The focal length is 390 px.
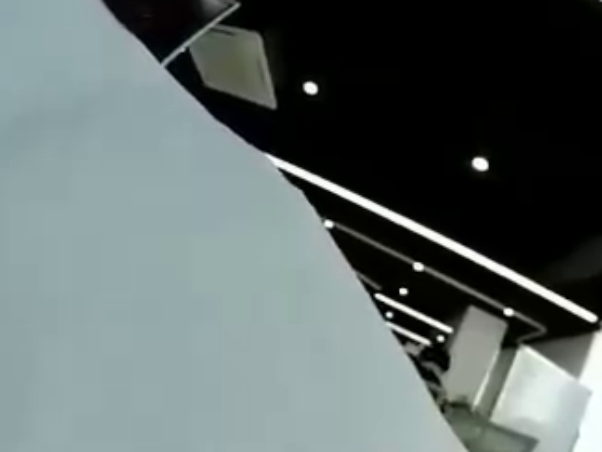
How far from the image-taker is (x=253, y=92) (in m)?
3.437

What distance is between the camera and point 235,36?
9.277ft

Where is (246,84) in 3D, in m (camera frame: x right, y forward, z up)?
(-0.566, 3.388, 1.263)

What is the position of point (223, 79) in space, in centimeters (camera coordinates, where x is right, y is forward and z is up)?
(-80.5, 348.7, 136.7)

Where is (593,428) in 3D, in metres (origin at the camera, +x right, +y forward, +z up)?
(2.985, 2.851, -2.125)

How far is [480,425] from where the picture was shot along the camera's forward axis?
118.0 centimetres

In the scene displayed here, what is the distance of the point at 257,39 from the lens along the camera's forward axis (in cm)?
274.9

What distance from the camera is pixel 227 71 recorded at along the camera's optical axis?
333.6 centimetres

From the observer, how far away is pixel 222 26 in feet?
9.168

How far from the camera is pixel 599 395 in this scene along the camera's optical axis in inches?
120.85

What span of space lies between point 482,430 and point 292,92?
324.7 centimetres

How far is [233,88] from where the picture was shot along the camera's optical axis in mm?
3558

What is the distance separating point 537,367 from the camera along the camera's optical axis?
1.753 metres
